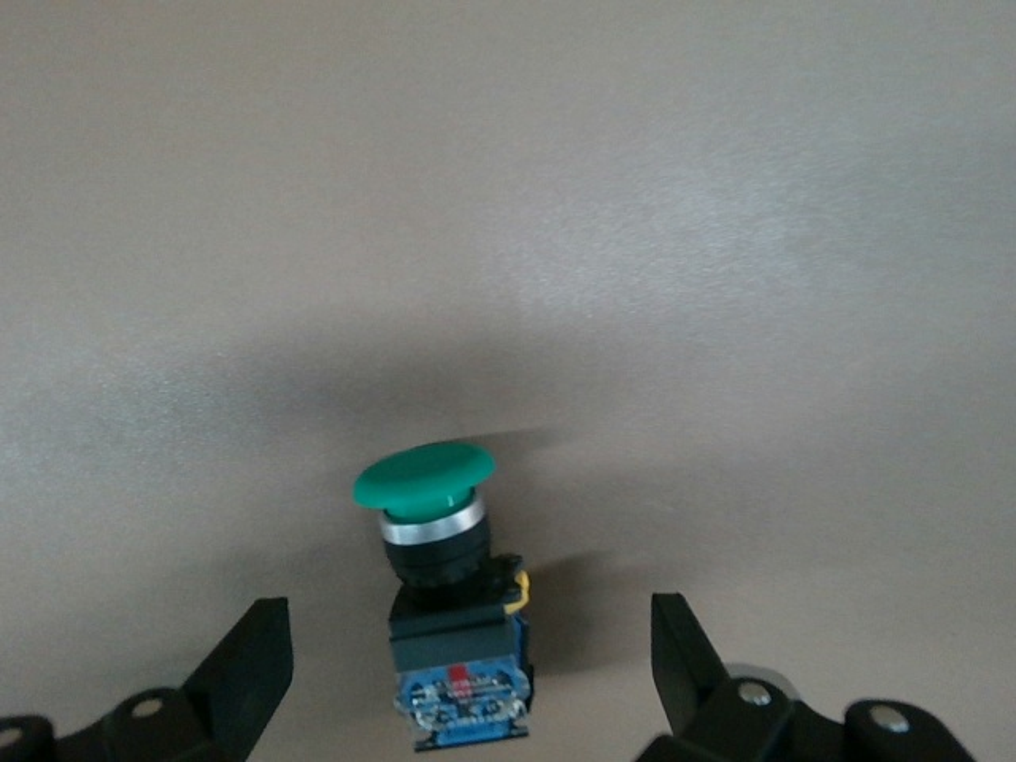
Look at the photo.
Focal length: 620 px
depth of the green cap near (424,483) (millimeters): 157
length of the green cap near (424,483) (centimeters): 3.8
